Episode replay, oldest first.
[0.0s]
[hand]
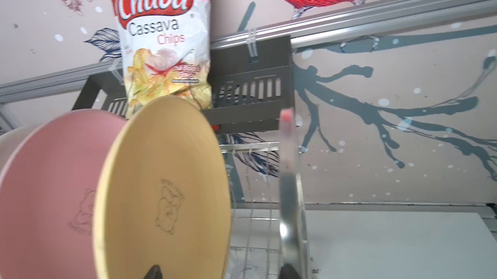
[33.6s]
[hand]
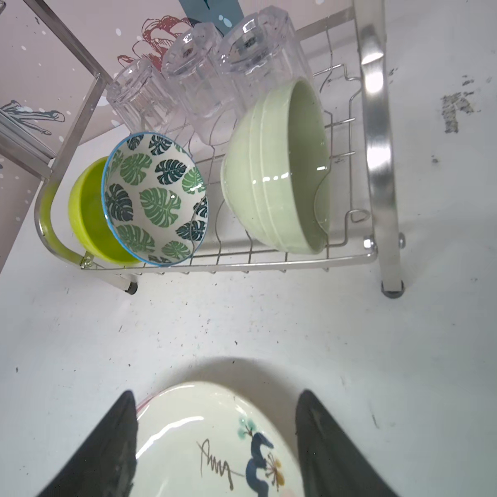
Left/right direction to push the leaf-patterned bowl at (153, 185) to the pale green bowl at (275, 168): right.
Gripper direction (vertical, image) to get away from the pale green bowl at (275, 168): down.
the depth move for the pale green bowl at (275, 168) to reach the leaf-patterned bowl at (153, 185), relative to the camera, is farther
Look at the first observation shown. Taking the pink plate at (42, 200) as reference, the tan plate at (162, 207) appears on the right side in the photo.
